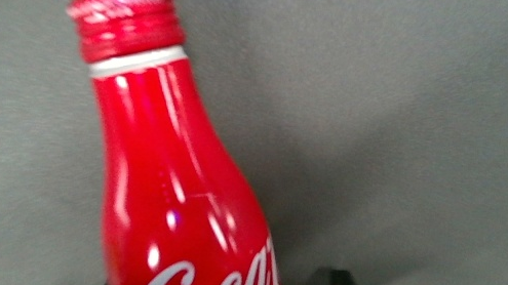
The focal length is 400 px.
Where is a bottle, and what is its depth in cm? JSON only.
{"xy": [182, 219], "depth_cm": 9.9}
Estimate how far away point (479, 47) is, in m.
0.13
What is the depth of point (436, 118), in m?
0.13
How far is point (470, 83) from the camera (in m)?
0.13
